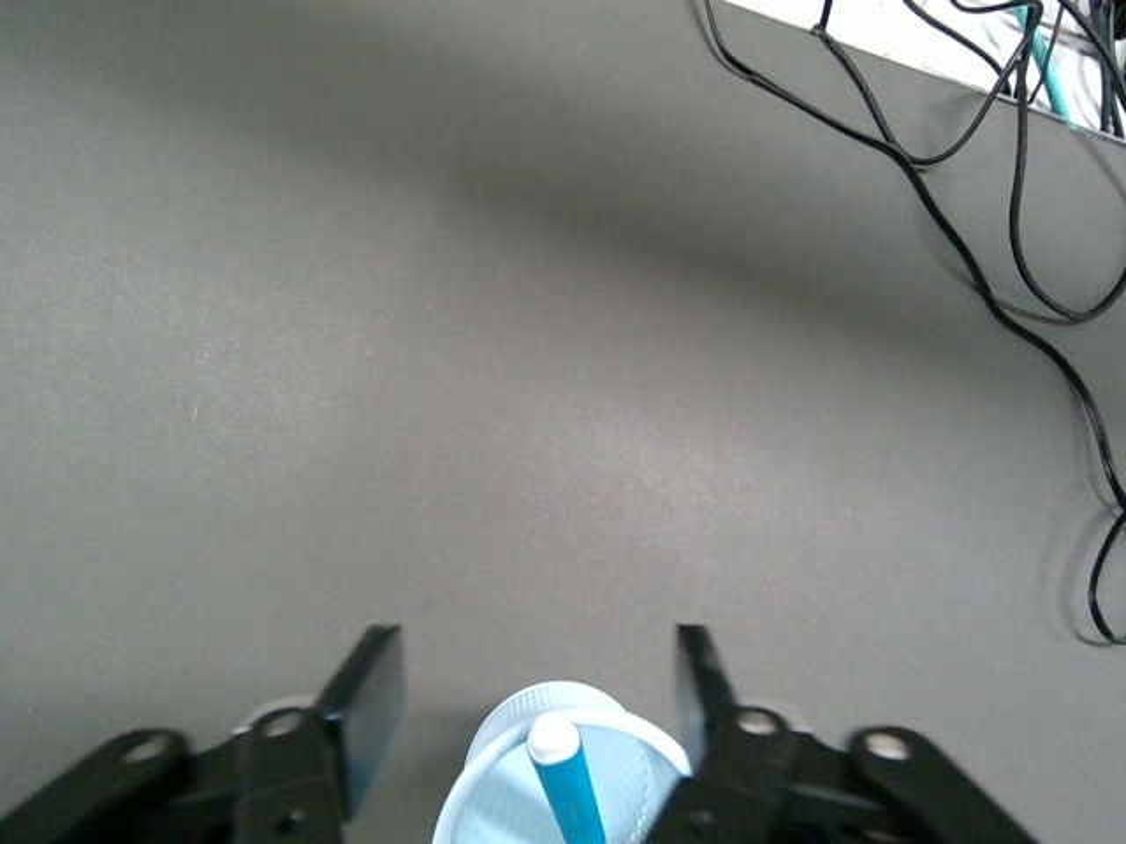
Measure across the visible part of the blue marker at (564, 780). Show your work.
Actual span ≈ 1.5 cm
Edge pixels: (543, 787), (590, 774)
Span in the image = √((590 − 543)² + (787 − 774)²) = 49 px
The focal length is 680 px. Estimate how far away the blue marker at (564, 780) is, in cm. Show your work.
Distance from the camera = focal length × actual span / span in the image = 680 × 1.5 / 49 = 20.8 cm
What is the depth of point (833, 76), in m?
0.41
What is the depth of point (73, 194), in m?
0.33
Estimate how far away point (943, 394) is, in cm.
36.6
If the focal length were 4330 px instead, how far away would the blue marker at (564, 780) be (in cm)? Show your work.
Distance from the camera = focal length × actual span / span in the image = 4330 × 1.5 / 49 = 132.6 cm
